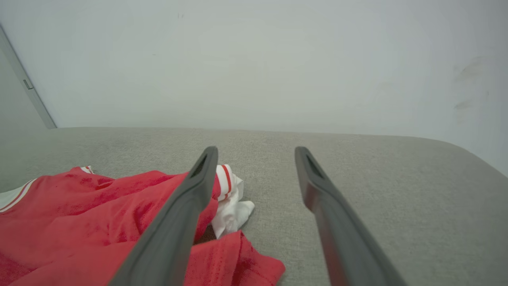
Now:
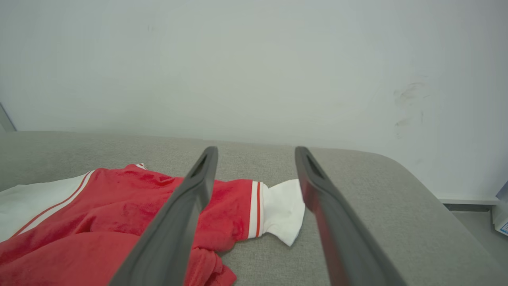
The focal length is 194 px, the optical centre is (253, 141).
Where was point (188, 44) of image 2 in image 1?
[219, 31]
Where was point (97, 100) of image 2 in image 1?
[130, 96]
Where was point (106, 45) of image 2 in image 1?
[138, 39]
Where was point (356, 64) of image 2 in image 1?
[407, 40]
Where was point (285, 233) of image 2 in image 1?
hidden
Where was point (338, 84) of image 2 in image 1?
[385, 64]
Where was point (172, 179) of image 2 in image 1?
hidden
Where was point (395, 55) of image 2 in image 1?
[453, 27]
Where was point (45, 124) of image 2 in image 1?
[83, 121]
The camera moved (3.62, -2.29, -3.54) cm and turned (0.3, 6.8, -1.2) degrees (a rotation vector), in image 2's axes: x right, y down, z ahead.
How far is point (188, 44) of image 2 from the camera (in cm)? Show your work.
Same point in image 1: (219, 31)
Lens distortion: small
Corrected for the turn = (219, 31) rotated by (-0.3, -6.8, 1.2) degrees = (197, 28)
Parallax in y = 28 - 44 = -16 px
Pixels from centre = 28 - 141 = -113 px
Depth = (focal length * move down - pixels from centre * move ahead) / parallax = (194 * (-2.29) - (-113) * (-3.54)) / (-16) = (-444.26 - 400.02) / (-16) = -844.28 / (-16) = 52.8 cm
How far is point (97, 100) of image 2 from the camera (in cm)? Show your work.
Same point in image 1: (130, 96)
Lens distortion: small
Corrected for the turn = (130, 96) rotated by (-0.3, -6.8, 1.2) degrees = (96, 90)
Parallax in y = 90 - 100 = -10 px
Pixels from centre = 90 - 141 = -51 px
Depth = (focal length * move down - pixels from centre * move ahead) / parallax = (194 * (-2.29) - (-51) * (-3.54)) / (-10) = (-444.26 - 180.54) / (-10) = -624.8 / (-10) = 62.5 cm
